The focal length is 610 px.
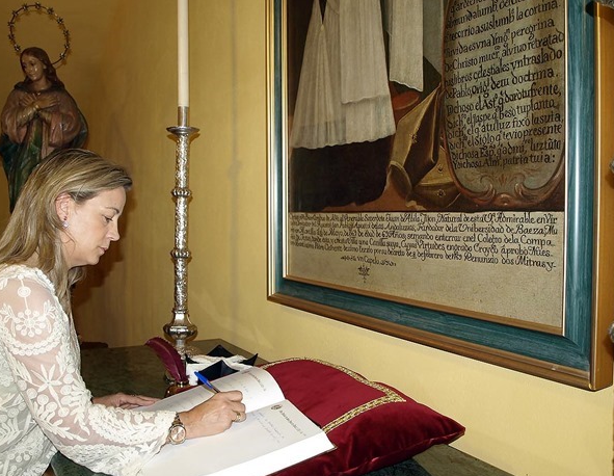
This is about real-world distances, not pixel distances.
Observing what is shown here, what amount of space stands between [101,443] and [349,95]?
925 millimetres

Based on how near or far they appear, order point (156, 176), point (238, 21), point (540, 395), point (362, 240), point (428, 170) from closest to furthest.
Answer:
point (540, 395) → point (428, 170) → point (362, 240) → point (238, 21) → point (156, 176)

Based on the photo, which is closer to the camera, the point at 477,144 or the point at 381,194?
the point at 477,144

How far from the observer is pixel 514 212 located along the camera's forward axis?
1.02 metres

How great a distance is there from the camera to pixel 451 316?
1.16 metres

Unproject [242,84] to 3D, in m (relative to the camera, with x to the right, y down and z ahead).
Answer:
(-0.22, -0.52, 2.08)

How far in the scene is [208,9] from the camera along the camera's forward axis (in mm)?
2342

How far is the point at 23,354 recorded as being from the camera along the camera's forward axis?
42.7 inches

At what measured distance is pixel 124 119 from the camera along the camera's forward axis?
3.51 metres

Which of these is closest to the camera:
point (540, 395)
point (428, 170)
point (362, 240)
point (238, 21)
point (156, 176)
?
point (540, 395)

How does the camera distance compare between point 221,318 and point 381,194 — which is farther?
point 221,318

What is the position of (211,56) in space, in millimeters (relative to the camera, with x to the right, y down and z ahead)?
(-360, -684, 2318)

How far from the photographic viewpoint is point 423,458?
112 centimetres

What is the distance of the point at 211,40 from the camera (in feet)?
7.59

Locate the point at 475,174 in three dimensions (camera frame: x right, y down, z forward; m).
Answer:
(0.30, -0.11, 1.09)

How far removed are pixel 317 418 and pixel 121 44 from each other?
10.3 feet

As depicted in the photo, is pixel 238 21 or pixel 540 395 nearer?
pixel 540 395

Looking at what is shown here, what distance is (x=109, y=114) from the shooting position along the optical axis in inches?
152

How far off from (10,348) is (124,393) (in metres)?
0.48

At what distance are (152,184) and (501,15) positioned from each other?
2.24 meters

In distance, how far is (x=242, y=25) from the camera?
2.07 meters

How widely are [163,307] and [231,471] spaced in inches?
79.9

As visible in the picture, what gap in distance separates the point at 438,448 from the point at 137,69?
270cm
